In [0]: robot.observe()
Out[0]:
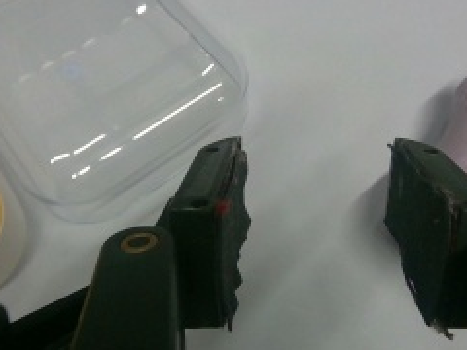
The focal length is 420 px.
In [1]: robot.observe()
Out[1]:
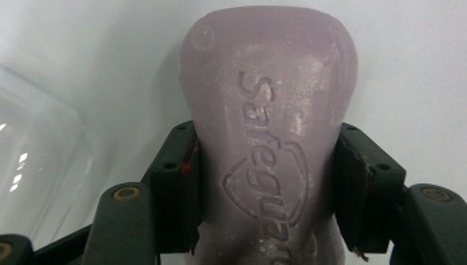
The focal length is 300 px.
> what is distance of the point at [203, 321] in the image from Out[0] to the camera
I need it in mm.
About 82mm from the camera.
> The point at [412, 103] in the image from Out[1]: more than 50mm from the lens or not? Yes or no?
yes
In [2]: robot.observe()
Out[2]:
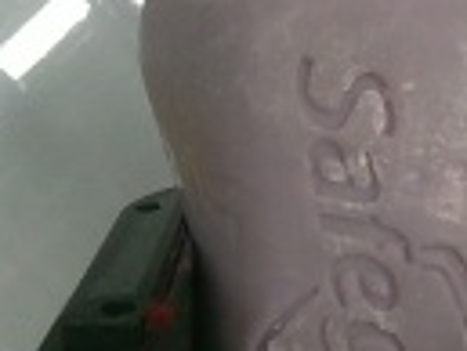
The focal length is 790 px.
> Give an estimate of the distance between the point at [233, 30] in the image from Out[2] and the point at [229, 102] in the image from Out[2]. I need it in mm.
Approximately 7mm.
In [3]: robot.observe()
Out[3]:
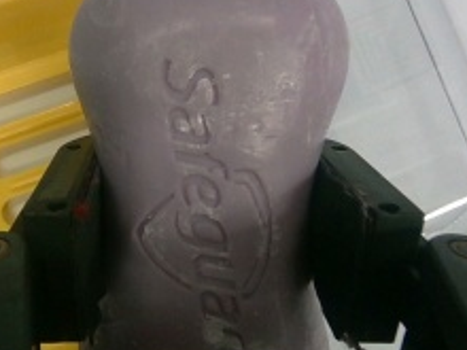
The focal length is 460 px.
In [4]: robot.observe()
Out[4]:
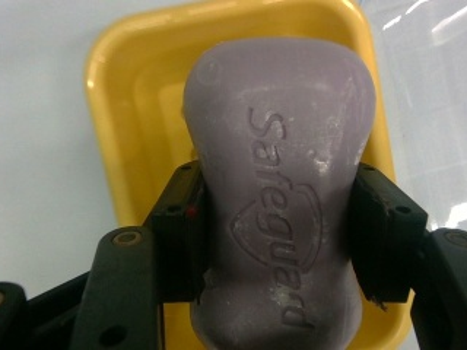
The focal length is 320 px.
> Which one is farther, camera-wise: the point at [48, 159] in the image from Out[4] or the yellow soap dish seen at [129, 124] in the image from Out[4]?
I'd go with the point at [48, 159] in the image from Out[4].
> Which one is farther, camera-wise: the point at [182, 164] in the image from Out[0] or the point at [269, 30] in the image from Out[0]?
The point at [269, 30] in the image from Out[0] is the farther one.
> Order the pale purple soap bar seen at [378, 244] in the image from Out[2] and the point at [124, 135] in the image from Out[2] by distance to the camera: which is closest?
The nearer one is the pale purple soap bar seen at [378, 244] in the image from Out[2].
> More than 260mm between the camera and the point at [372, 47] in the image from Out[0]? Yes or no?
no
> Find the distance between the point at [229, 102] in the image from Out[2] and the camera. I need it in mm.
Roughly 76mm from the viewpoint.
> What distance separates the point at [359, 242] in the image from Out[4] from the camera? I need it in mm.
Its depth is about 80mm.
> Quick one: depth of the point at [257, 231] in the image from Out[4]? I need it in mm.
It's about 78mm away.
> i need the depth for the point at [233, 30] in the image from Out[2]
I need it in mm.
It's 74mm away.
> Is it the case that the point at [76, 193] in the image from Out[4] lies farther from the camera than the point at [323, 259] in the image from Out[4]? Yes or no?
yes
